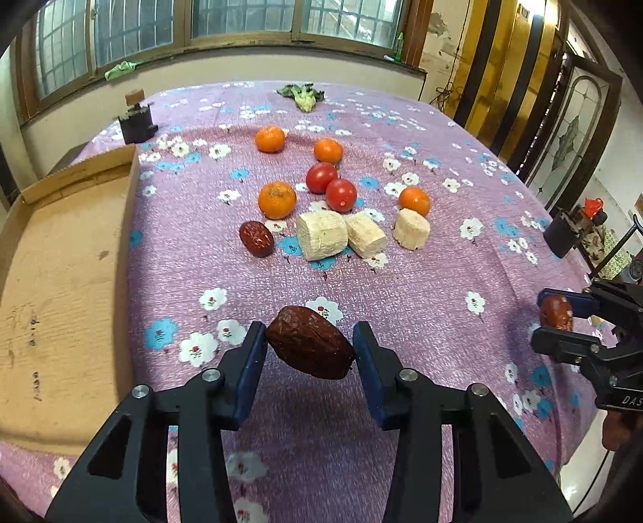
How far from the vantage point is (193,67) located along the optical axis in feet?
2.91

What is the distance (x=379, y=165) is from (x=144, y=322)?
0.29 meters

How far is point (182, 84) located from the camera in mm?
945

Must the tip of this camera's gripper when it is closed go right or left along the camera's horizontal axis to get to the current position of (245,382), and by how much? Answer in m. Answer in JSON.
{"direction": "left", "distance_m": 0.023}

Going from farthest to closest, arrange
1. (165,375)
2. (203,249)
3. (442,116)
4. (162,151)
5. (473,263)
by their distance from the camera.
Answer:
(442,116), (162,151), (473,263), (203,249), (165,375)

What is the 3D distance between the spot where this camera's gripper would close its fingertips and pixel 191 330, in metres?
0.07

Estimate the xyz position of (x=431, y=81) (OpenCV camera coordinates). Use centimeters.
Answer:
(75.0, -111.8, 107.8)

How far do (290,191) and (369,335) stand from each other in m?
0.14

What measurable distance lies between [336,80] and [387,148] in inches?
45.20

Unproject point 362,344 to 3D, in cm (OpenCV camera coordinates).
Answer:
(2.3, 3.5, 10.2)

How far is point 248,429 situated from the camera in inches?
4.18

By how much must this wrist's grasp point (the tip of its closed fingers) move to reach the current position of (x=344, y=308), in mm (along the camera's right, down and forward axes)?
(24, -5, 32)

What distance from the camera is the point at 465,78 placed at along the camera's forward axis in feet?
3.15

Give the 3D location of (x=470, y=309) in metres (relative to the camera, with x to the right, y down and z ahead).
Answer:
(0.134, 0.038, 0.172)

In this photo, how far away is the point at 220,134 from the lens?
0.978 ft

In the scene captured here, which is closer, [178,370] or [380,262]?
[178,370]

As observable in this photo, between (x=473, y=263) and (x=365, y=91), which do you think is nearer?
(x=473, y=263)

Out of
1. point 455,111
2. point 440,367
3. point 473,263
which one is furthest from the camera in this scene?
point 455,111

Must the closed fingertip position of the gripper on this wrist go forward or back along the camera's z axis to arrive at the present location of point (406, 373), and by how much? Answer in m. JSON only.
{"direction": "back", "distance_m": 0.053}

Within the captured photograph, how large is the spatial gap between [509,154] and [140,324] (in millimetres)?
1965

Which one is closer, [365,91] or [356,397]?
[356,397]

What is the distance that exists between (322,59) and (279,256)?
134.3 cm

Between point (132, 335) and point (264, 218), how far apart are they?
14.2 centimetres

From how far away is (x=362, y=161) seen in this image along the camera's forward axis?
281mm

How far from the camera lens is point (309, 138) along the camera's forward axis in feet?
0.95

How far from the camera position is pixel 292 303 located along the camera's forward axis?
0.16 metres

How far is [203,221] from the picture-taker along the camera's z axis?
200mm
